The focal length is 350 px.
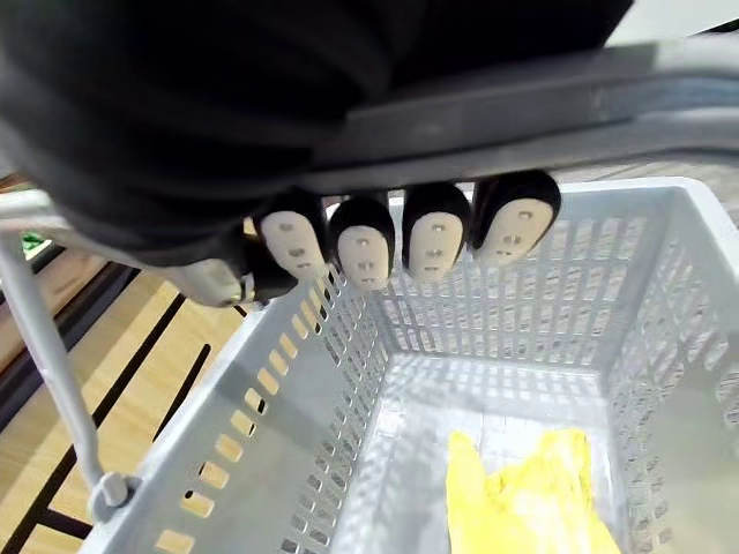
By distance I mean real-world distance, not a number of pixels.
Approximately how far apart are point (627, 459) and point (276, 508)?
0.800 feet

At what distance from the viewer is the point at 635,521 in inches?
8.71

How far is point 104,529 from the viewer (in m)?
0.138

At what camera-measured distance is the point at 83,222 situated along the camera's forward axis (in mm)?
59

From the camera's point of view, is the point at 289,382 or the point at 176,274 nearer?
the point at 176,274

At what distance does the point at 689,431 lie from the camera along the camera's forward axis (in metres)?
0.167

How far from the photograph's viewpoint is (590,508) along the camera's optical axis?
23.0 cm

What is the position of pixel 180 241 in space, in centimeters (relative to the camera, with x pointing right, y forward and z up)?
(-3.6, 6.9, 1.0)

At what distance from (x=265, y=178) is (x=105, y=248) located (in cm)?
4.1

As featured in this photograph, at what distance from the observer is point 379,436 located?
345 mm

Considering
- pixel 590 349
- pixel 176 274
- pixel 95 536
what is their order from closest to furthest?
1. pixel 176 274
2. pixel 95 536
3. pixel 590 349

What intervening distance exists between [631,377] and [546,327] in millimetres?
67

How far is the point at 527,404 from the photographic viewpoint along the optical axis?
0.324m

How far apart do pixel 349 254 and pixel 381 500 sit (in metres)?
0.292

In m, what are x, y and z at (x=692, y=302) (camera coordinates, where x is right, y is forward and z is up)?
(0.172, 0.178, -0.006)

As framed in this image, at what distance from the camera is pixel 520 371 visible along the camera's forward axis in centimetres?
34.4

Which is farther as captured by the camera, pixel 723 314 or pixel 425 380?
pixel 425 380
